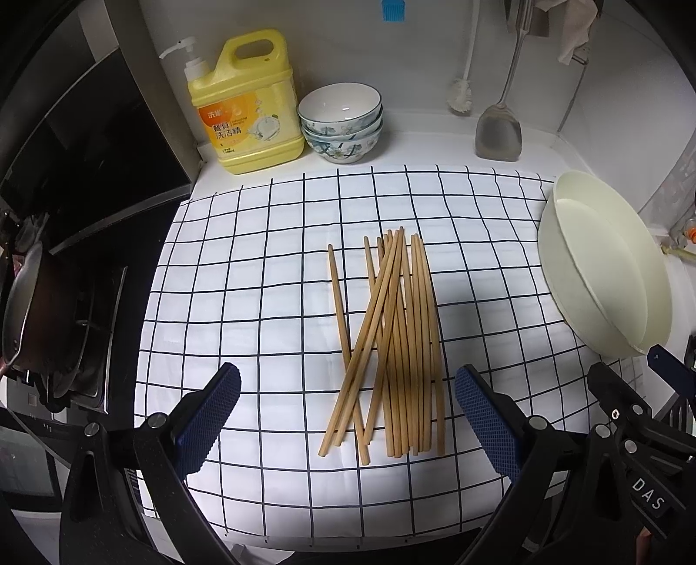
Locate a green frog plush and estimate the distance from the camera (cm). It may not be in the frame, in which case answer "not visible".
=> not visible
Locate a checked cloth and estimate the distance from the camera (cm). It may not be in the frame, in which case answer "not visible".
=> (244,304), 29 centimeters
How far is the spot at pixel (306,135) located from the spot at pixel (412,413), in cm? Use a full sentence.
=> The actual distance between the spot at pixel (306,135) and the spot at pixel (412,413) is close to 37 centimeters.
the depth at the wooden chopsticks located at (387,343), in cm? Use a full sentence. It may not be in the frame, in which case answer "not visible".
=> Seen from the camera, the wooden chopsticks located at (387,343) lies at a depth of 26 centimeters.
